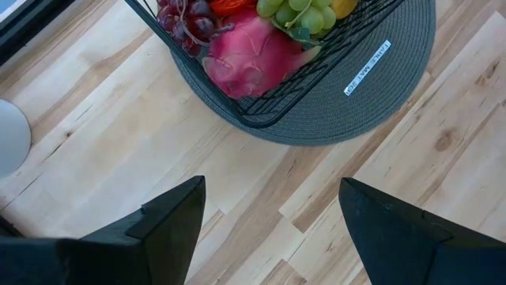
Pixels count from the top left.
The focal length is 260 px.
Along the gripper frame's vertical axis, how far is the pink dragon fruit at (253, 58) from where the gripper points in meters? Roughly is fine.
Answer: up 0.05
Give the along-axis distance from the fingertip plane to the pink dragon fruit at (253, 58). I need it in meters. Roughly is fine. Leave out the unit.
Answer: 0.16
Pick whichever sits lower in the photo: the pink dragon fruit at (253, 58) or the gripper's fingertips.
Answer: the gripper's fingertips
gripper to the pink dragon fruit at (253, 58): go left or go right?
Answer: left
